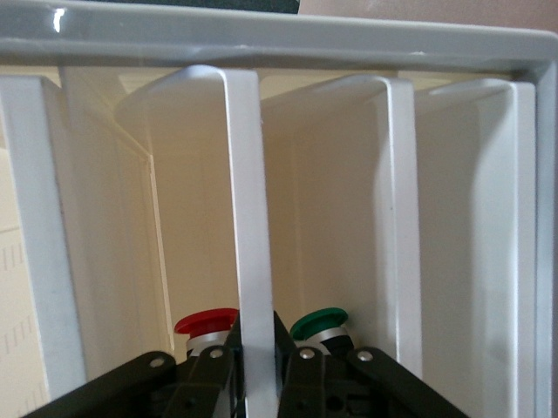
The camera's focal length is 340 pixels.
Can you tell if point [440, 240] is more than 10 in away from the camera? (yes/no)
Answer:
No
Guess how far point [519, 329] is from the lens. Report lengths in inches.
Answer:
6.6 in
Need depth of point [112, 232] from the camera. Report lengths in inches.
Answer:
6.4 in
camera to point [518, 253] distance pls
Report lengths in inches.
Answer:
6.5 in
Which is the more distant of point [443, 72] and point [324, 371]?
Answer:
Point [443, 72]
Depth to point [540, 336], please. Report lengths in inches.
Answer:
6.5 in
